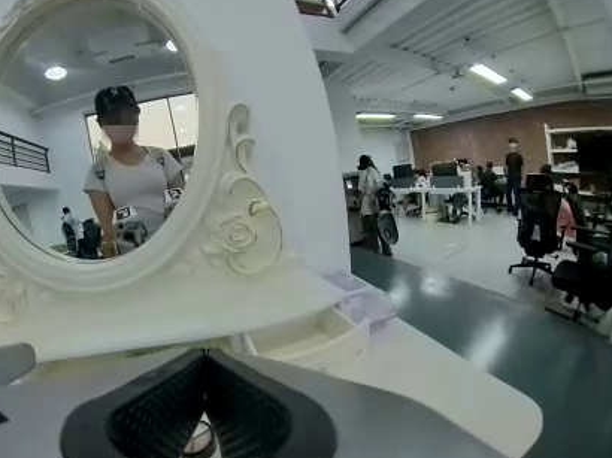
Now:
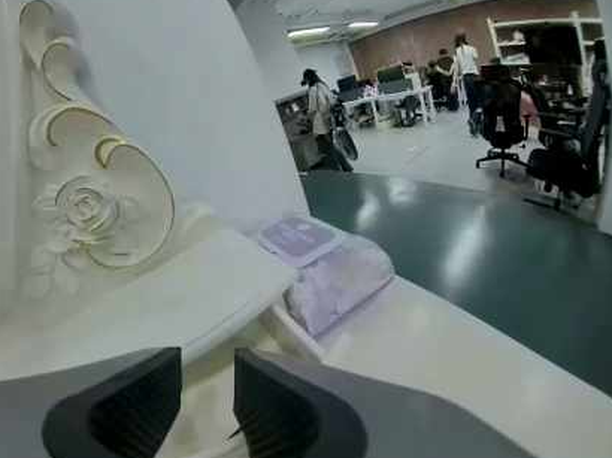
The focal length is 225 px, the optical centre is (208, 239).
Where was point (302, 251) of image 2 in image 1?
[347, 289]
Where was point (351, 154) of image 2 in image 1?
[392, 238]
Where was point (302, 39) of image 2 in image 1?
[368, 121]
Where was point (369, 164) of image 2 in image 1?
[407, 252]
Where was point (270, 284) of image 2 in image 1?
[329, 298]
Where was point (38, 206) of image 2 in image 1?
[207, 223]
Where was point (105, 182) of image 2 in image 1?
[251, 223]
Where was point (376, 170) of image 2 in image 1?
[413, 260]
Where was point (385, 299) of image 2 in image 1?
[392, 327]
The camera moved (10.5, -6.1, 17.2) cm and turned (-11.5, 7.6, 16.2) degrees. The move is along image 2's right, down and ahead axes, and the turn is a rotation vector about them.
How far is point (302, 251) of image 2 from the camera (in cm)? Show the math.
In image 1: (347, 289)
Lens distortion: too large to triangulate
Depth ≈ 20.7 cm
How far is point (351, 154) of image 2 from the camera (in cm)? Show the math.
In image 1: (392, 238)
Lens distortion: too large to triangulate
Depth ≈ 288.8 cm
